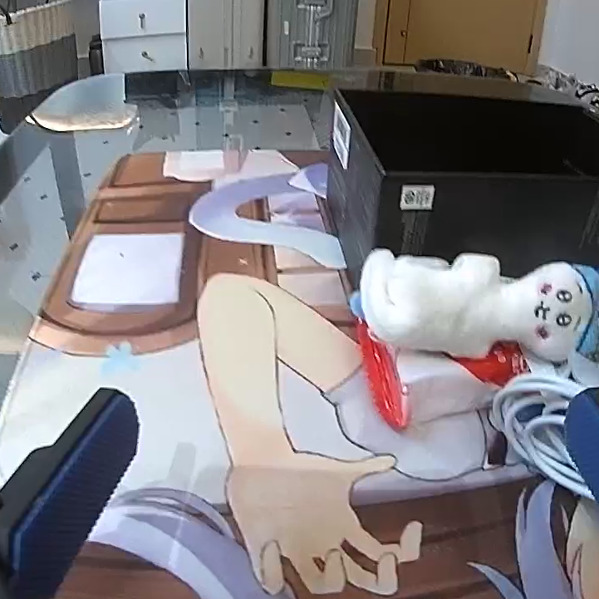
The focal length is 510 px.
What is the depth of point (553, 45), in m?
2.41
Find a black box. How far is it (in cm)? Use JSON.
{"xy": [589, 188], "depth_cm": 20.9}
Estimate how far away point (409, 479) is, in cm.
16.0
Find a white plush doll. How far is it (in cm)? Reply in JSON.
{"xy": [423, 304], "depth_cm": 16.9}
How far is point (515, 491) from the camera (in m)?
0.16
